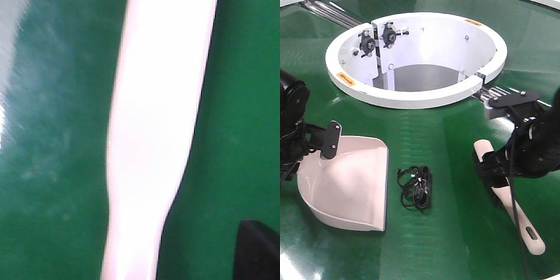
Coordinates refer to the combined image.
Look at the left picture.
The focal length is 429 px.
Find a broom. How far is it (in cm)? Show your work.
Position in the image: (164, 85)
Edge pixels: (106, 154), (184, 167)
Span in pixels = sqrt((184 - 106)^2 + (167 - 154)^2) = 79 px
Actual span: about 3.7 cm
Distance from the camera = focal length * actual span / span in pixels = 429 * 3.7 / 79 = 20.1 cm
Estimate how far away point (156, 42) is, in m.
0.197
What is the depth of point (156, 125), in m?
0.195
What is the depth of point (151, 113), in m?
0.195
